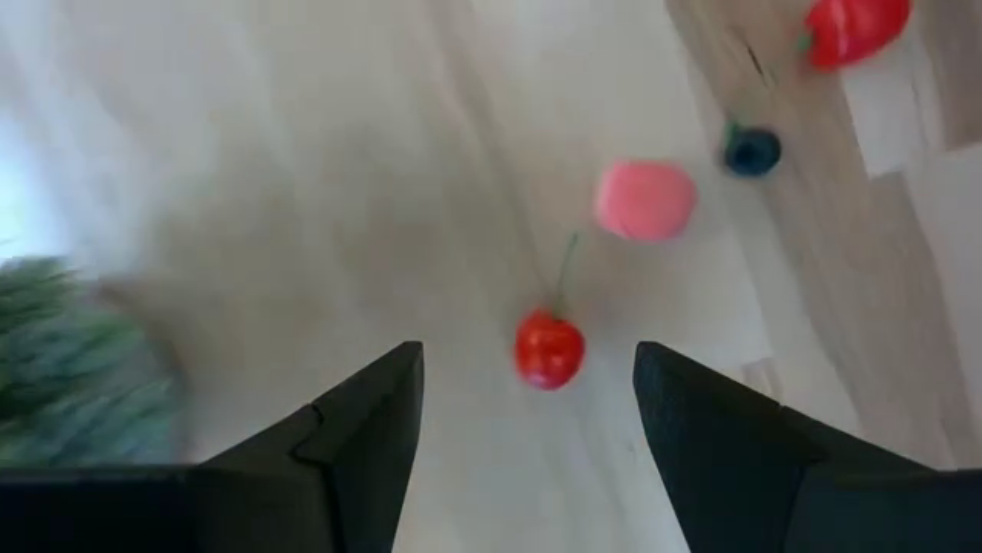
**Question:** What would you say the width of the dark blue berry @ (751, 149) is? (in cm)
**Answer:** About 1.6 cm

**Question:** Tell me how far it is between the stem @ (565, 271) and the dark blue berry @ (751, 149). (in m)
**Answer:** About 0.069 m

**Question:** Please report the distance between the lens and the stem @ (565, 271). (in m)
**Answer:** About 0.170 m

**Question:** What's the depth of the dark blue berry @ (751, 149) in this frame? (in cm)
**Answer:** About 15.2 cm

